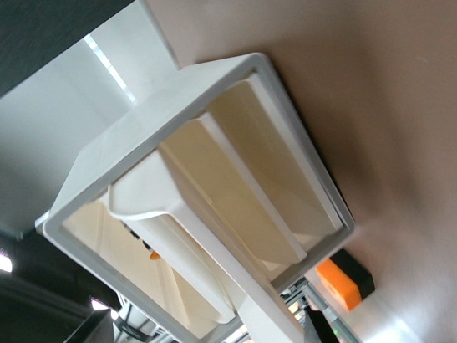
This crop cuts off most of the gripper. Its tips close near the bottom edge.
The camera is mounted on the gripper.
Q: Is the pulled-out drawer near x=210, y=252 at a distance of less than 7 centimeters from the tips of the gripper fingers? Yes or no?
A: No
